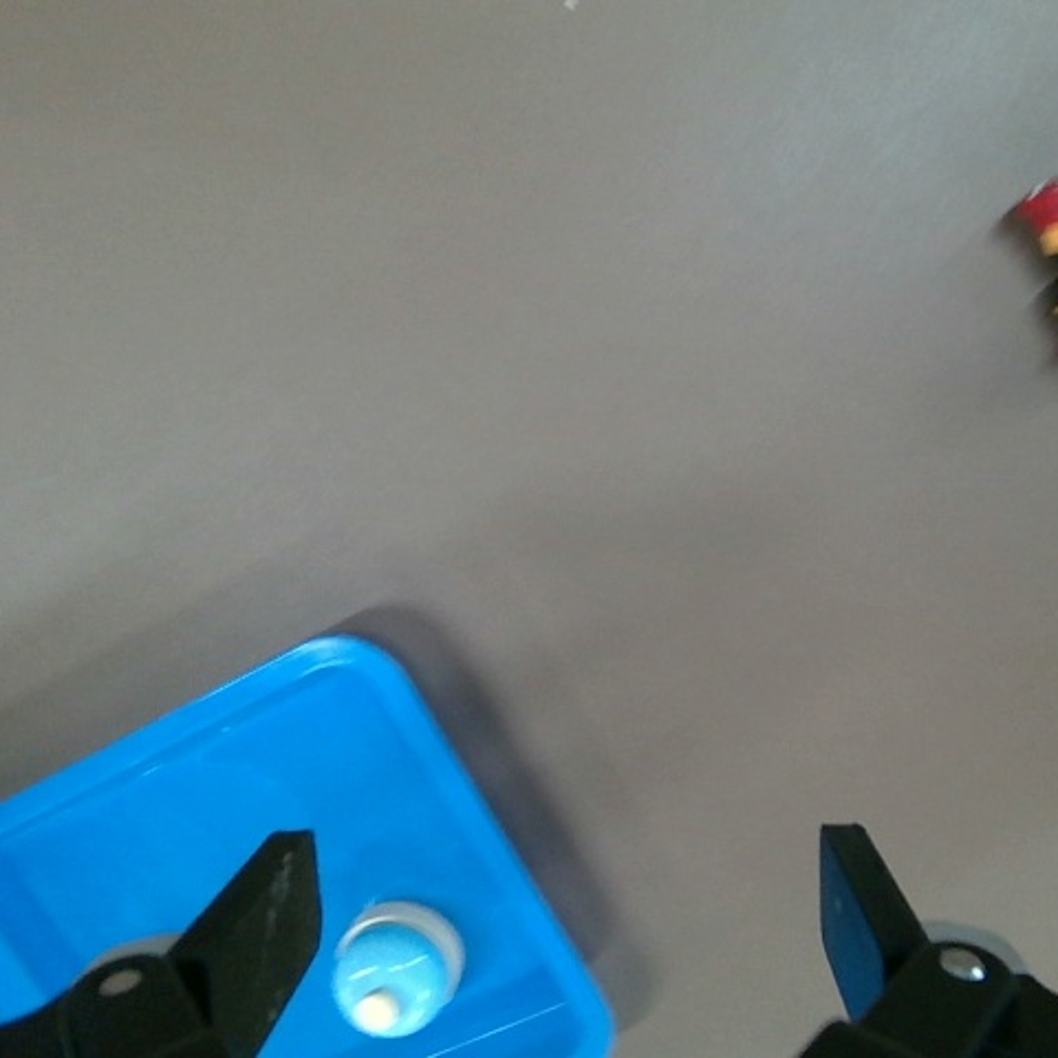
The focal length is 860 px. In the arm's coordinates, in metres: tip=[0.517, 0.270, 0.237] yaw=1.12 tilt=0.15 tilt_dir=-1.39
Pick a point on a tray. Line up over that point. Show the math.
Tray: pixel (159, 818)
Going straight down, the gripper lands at: (657, 555)
Offset right in the image ≈ -0.265 m
Offset up in the image ≈ -0.144 m
Image right, in the arm's axes = (cos(yaw), sin(yaw)) = (cos(1.12), sin(1.12)) = (0.436, 0.900)
Image up, in the arm's axes = (-sin(yaw), cos(yaw)) = (-0.900, 0.436)
Move = offset right × image right + offset up × image up = -0.265 × (0.436, 0.900) + (-0.144) × (-0.900, 0.436) = (0.014, -0.301) m
New position = tip + move = (0.517, 0.270) + (0.014, -0.301) = (0.531, -0.031) m
Length of the move = √(0.014² + (-0.301)²) = 0.301 m
Lined up before the move (within 0.02 m)? 0.301 ≥ 0.02, so no
